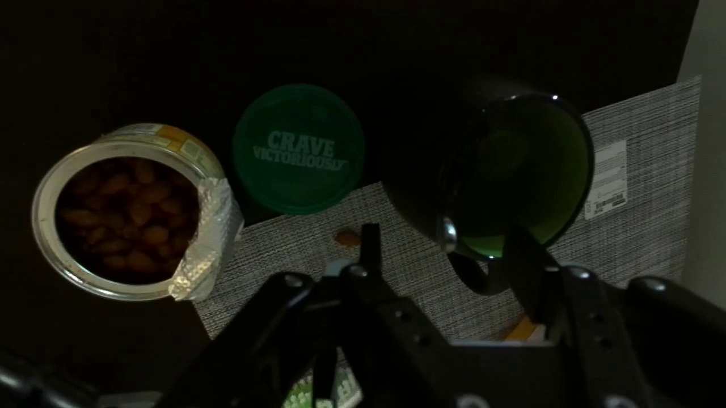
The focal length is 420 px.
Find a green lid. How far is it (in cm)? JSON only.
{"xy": [298, 150], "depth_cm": 27.1}
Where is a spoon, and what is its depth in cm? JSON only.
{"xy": [448, 233], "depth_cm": 14.7}
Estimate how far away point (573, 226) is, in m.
0.36
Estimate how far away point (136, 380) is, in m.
0.30
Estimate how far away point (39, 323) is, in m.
0.27
